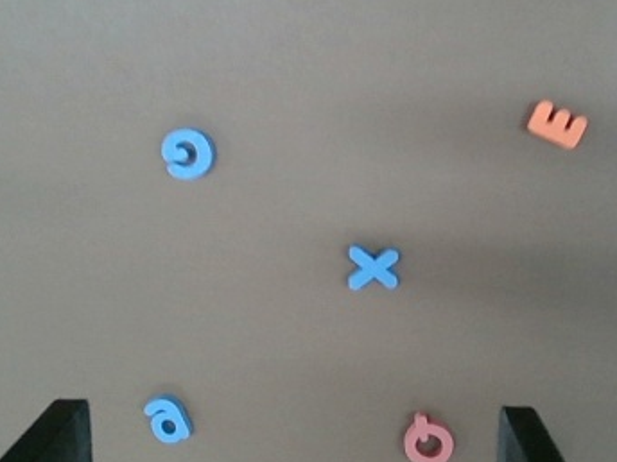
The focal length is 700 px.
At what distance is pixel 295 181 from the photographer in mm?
450

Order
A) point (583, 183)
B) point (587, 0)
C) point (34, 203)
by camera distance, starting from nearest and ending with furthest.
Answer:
point (587, 0)
point (583, 183)
point (34, 203)

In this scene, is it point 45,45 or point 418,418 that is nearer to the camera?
point 45,45

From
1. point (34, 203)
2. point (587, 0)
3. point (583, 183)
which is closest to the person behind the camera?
point (587, 0)

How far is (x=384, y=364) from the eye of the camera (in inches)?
18.76

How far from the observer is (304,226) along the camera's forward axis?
0.457m

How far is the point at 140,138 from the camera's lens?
0.452m

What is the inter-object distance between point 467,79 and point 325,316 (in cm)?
18.1

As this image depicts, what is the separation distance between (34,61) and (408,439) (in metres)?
0.351

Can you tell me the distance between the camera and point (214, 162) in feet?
1.479

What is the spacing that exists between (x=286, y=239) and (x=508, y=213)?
145 millimetres

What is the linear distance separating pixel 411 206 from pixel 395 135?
48mm

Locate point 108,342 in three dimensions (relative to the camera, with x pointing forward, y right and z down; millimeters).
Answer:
(490, -137, 76)

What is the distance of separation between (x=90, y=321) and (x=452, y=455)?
26.6cm

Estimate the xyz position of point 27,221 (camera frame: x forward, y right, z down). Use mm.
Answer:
(472, -187, -7)

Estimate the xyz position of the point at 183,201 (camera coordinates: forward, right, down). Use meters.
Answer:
(0.460, -0.081, -0.020)

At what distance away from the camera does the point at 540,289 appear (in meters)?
0.454

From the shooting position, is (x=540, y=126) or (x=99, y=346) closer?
(x=540, y=126)

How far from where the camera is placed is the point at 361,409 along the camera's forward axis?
0.486 m

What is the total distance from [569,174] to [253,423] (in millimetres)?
272

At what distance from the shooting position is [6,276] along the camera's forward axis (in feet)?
1.587

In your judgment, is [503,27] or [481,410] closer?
[503,27]

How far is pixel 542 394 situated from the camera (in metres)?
0.472
